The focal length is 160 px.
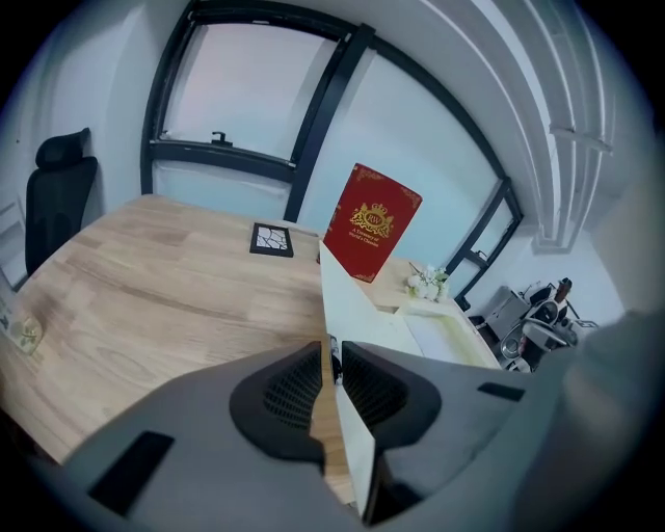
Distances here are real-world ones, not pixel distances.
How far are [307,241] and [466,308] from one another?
2.318 metres

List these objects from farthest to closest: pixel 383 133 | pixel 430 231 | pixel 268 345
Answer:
pixel 430 231 > pixel 383 133 > pixel 268 345

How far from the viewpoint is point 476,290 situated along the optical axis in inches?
70.79

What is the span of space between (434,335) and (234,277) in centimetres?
50.7

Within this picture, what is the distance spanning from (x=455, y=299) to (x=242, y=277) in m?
2.618

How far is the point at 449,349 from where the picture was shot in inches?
13.14

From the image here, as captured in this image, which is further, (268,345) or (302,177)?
(302,177)

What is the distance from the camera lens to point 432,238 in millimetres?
1224

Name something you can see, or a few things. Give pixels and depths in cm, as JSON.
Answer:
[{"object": "red book", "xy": [372, 219], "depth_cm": 36.1}]

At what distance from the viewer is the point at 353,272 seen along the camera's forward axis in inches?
17.27

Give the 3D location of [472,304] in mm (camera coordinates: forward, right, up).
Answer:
(1926, 2195, -594)

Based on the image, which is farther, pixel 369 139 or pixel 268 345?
pixel 369 139

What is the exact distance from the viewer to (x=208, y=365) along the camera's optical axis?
15.4 centimetres

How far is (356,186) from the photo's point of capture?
0.324 metres

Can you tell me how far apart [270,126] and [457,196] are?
1387 millimetres

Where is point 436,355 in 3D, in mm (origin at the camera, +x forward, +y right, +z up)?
(306, 255, -214)

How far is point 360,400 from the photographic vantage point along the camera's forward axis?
3.29 inches

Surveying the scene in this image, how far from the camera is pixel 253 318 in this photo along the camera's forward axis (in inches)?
9.35
